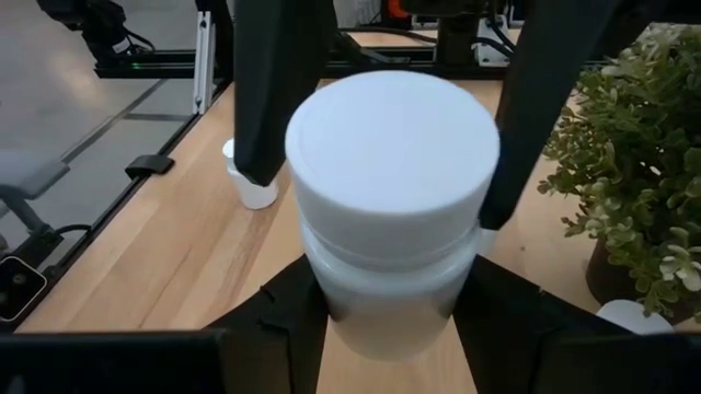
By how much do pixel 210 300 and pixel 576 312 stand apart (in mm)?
297

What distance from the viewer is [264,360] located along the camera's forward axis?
0.052m

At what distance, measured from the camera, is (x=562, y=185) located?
8.06 inches

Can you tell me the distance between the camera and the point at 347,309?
0.077 metres

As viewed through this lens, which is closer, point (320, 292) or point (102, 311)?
point (320, 292)

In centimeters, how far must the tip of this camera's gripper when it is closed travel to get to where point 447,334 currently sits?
18.5

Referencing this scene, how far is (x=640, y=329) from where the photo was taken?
0.600 ft

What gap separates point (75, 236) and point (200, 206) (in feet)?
0.422

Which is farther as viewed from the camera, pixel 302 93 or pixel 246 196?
pixel 246 196

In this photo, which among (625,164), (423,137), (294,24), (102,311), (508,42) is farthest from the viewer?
(508,42)

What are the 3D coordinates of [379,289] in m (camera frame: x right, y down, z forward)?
(0.005, 0.017, 0.066)

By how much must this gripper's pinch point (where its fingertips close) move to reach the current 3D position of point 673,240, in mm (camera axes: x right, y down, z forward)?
(129, -1, 45)

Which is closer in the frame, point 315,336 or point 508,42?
point 315,336

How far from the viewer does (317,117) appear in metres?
0.063

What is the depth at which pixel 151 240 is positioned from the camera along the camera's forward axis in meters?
0.361

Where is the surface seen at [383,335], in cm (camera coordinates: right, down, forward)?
(0.7, 3.2, 8.4)

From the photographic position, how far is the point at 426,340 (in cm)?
9.2

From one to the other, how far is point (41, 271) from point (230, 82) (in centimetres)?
38.7

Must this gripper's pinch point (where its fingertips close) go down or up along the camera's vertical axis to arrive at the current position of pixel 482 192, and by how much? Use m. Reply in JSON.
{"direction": "up", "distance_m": 0.020}

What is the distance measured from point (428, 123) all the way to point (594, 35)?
33 millimetres

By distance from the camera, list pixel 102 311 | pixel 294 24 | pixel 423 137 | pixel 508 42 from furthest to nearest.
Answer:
pixel 508 42, pixel 102 311, pixel 294 24, pixel 423 137

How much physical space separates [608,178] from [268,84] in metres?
0.179

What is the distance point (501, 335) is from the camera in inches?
2.83

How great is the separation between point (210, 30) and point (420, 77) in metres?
0.565

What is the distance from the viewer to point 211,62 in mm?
546

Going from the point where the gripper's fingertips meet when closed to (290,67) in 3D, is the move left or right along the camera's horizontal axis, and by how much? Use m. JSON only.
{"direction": "left", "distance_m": 0.025}

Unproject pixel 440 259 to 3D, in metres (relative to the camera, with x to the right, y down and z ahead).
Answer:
(0.016, 0.011, 0.063)
